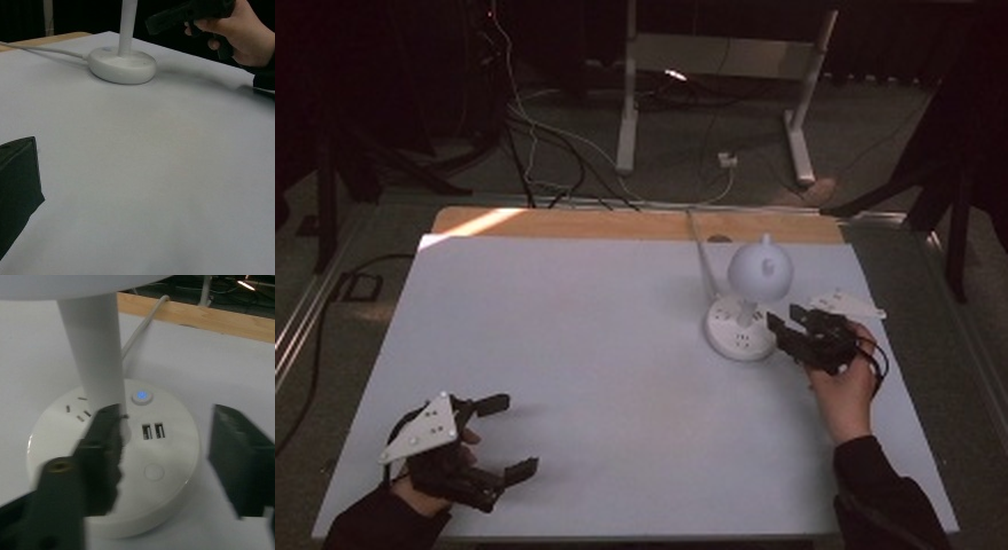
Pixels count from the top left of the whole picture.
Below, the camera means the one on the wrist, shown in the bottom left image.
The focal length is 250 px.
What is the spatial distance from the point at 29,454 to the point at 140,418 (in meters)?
0.077

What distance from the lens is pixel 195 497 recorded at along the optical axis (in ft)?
0.556

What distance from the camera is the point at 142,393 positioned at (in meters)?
0.191

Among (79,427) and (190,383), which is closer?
(79,427)

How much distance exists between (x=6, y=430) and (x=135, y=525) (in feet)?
0.457

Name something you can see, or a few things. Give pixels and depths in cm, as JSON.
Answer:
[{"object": "stem", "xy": [91, 355], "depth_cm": 10.8}]

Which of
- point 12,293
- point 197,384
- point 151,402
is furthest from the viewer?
point 197,384

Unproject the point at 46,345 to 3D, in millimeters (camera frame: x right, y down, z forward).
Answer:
(-105, -77, 288)

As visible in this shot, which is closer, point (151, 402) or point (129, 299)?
point (151, 402)

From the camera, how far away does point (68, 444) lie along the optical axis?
0.164 metres

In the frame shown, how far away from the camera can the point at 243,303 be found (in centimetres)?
159.5

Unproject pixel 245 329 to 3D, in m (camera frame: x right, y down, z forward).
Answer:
(0.148, -0.114, 0.336)

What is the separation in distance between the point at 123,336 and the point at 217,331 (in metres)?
0.129

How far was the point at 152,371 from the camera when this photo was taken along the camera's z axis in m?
0.256

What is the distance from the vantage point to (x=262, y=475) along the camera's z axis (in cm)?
7.1

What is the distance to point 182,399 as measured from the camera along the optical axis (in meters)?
0.230

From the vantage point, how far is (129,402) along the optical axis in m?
0.187

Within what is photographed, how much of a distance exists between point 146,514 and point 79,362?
8.7 centimetres
